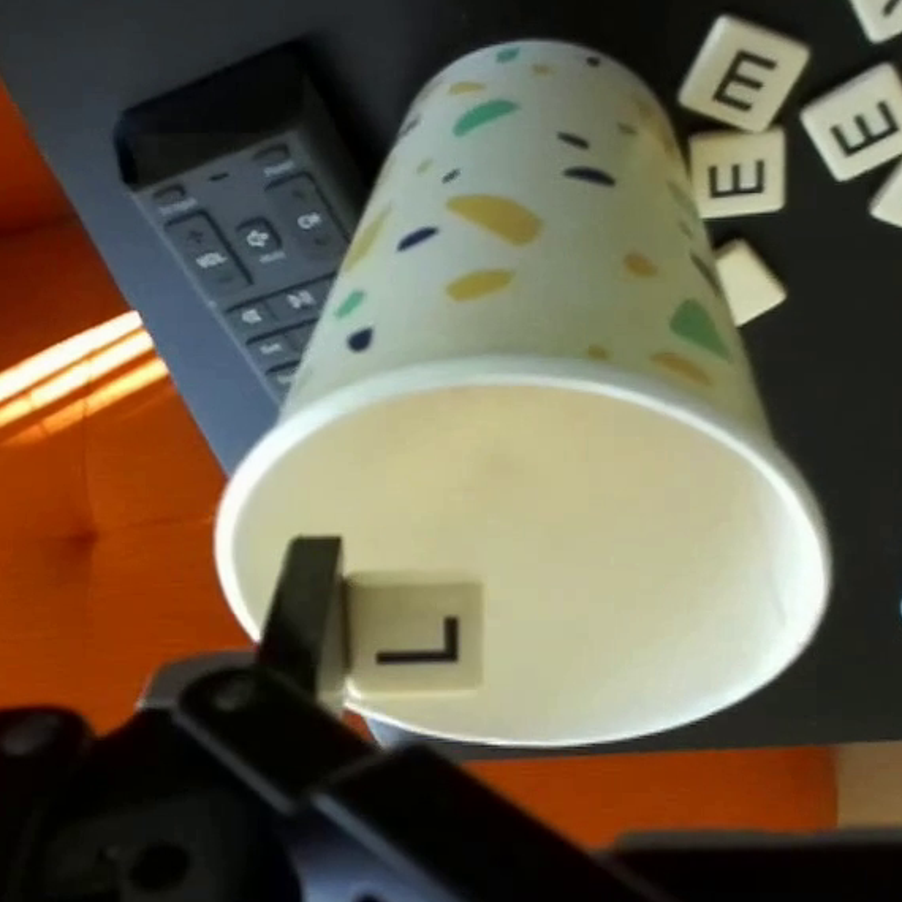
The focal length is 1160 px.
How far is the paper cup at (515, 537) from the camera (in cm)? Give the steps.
Real span ≈ 10.0 cm
Edge pixels: (378, 181), (594, 741)
Span in the image = √((594 - 378)² + (741 - 181)²) = 600 px
Distance from the camera = focal length × real span / span in the image = 1160 × 10.0 / 600 = 19.3 cm
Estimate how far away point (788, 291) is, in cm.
26.2
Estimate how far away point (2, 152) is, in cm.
77.4
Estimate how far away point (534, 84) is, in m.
0.206
